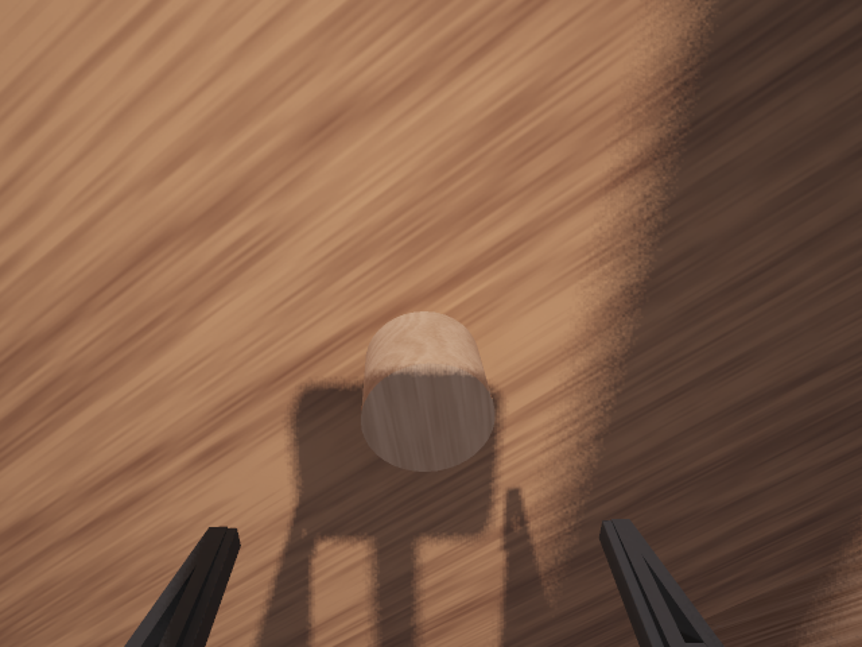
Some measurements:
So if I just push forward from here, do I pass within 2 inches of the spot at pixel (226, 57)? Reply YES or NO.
NO

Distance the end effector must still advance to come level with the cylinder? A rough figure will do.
roughly 2 inches

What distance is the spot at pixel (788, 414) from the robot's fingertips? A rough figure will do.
roughly 7 inches

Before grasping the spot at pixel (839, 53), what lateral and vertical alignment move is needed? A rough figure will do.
4 inches to the right, then 3 inches up

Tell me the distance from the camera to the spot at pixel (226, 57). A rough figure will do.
roughly 5 inches

